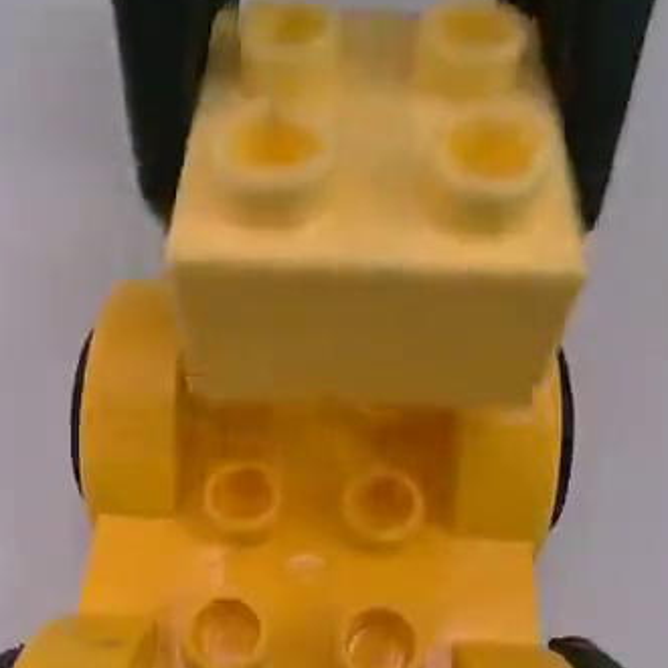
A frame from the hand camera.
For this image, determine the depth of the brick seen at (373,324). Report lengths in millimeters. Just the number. 66
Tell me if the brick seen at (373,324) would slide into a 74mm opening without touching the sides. Yes.
